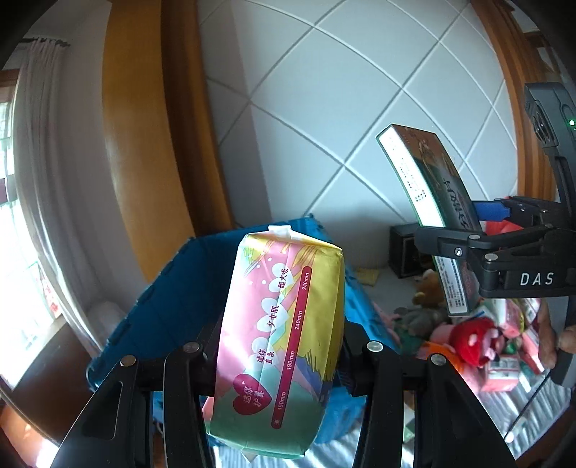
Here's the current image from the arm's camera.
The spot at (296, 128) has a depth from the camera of 712 mm.
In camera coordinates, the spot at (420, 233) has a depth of 129 mm.
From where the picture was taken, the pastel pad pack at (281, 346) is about 69 mm away.
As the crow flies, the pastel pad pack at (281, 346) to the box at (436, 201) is 131 mm.
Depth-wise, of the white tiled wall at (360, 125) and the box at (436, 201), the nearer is the box.
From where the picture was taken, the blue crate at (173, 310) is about 459 mm away.
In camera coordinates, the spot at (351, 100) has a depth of 659 mm.
